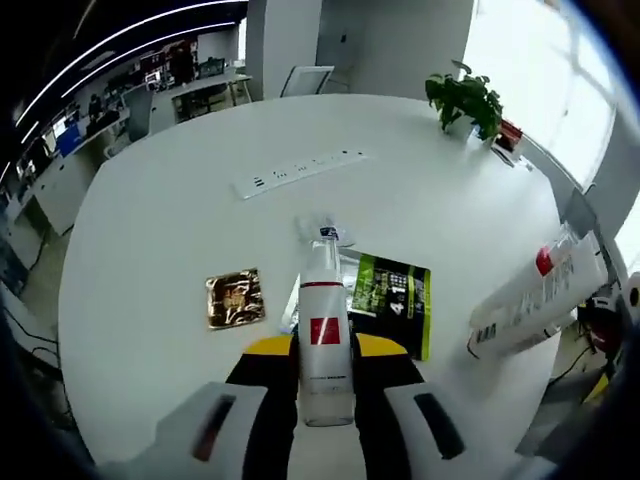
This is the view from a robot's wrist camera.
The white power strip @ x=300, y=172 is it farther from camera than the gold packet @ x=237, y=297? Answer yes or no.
yes
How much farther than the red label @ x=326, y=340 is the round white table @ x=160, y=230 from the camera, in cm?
approximately 15.9 centimetres
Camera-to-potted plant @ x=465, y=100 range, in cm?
approximately 52.2 centimetres
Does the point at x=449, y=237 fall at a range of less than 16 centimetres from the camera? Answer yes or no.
no
